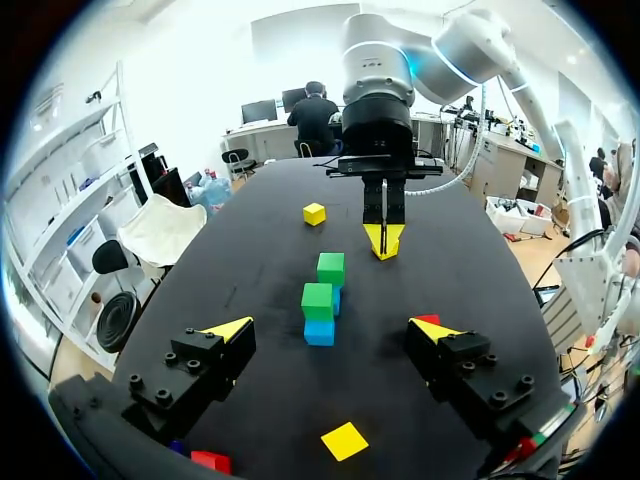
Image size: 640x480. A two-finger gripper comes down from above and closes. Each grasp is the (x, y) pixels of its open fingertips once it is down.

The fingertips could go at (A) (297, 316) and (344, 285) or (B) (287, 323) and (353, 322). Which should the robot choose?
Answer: B

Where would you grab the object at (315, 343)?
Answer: [[297, 316], [343, 317]]

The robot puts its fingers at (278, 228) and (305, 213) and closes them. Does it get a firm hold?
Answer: No

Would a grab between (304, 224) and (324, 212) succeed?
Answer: Yes

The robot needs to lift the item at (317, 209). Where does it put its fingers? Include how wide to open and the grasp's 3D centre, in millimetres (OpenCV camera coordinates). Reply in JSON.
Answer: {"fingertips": [[297, 216], [333, 220]], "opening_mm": 77, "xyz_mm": [-30, -52, 417]}

